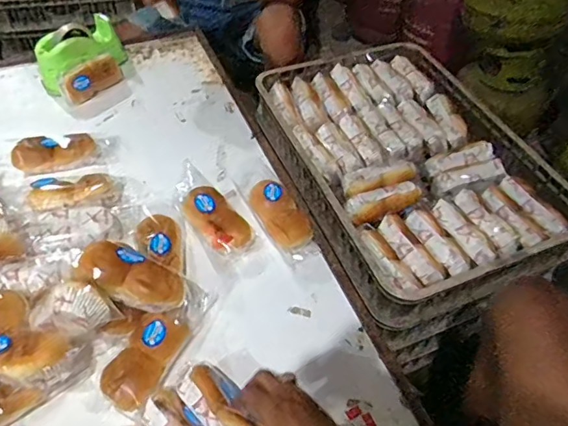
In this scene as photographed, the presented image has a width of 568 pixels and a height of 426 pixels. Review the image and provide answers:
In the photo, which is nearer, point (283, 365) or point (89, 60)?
point (283, 365)

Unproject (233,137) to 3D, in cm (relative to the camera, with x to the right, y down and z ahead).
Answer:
(-10.2, -15.2, 97.3)

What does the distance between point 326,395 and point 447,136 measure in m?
0.55

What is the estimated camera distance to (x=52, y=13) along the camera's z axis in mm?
1348

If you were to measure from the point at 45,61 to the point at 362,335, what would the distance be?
0.88 m

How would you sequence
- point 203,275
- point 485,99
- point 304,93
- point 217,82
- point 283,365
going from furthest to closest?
1. point 485,99
2. point 217,82
3. point 304,93
4. point 203,275
5. point 283,365

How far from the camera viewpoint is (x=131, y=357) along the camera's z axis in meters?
0.64

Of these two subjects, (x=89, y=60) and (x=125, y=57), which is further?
(x=125, y=57)

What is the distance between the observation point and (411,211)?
0.80 meters

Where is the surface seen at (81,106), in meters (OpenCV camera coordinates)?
(-0.433, -0.228, 1.043)

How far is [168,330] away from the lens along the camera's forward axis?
67.8 cm

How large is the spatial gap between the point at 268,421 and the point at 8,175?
706 mm

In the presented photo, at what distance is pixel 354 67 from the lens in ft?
3.46

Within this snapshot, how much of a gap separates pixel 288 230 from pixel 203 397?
0.30m

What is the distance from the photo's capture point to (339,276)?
2.523 feet

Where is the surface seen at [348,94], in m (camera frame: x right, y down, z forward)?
(0.134, -0.246, 0.997)

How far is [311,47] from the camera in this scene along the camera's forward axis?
5.495 ft

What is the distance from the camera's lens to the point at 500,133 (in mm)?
916

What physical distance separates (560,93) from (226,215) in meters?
0.74

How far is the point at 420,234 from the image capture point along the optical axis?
2.531 ft

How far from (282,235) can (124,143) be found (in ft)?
1.34

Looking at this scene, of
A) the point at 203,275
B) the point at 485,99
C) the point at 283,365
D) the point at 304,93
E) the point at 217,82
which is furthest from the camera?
the point at 485,99

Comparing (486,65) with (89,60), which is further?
(486,65)
